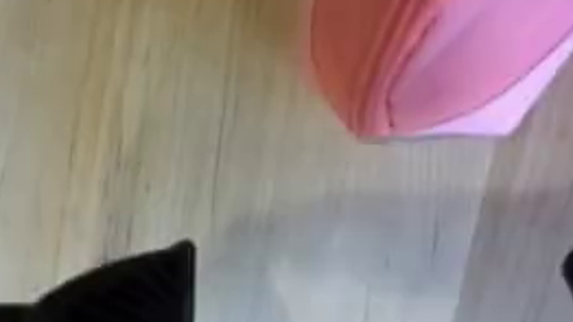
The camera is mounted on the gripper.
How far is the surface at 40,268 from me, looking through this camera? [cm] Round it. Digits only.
31

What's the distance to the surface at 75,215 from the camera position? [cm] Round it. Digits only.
31

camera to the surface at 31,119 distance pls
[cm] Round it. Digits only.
32

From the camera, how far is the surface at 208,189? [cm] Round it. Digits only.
30

